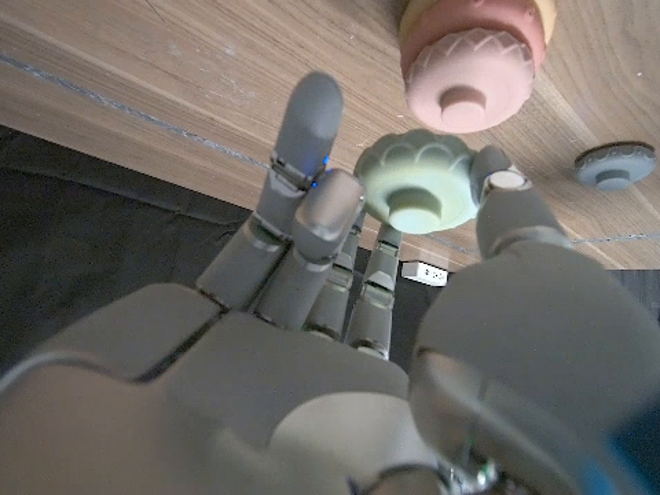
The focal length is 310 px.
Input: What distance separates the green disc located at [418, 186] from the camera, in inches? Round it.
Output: Depth: 5 inches.
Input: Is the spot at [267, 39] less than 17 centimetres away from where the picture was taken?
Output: no
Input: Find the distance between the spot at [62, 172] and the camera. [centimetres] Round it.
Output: The depth is 56 centimetres.
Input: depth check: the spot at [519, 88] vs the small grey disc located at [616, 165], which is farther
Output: The small grey disc located at [616, 165], I'd say.
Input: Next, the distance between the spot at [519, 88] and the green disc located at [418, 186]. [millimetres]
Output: ~104 millimetres
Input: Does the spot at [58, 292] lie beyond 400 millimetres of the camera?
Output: yes
